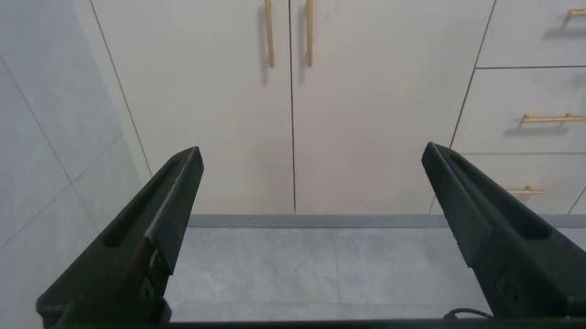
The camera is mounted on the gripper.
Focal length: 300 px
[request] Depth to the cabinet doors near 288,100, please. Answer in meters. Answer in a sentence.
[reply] The camera sees the cabinet doors near 288,100 at a depth of 0.72 m.
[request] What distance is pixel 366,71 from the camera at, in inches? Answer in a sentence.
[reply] From the lens, pixel 366,71 is about 26 in away.
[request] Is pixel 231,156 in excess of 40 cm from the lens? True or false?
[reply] true
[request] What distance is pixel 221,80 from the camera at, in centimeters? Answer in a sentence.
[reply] Pixel 221,80 lies at roughly 69 cm from the camera.
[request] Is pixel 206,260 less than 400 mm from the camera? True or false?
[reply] false
